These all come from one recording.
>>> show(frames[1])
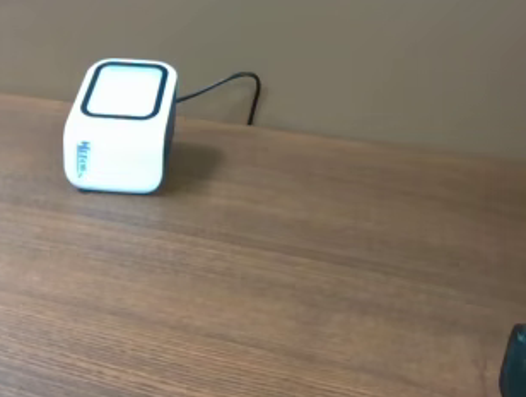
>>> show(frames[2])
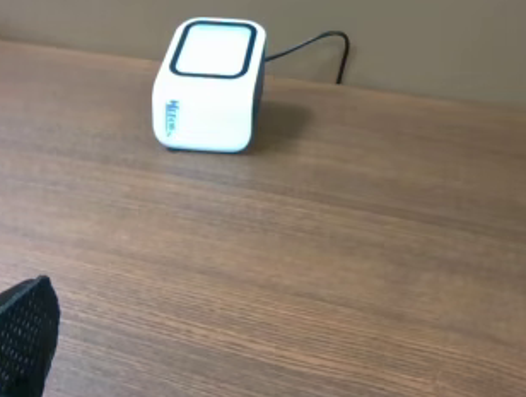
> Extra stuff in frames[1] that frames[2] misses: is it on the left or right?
Right.
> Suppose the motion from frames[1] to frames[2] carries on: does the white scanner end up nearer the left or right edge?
Right.
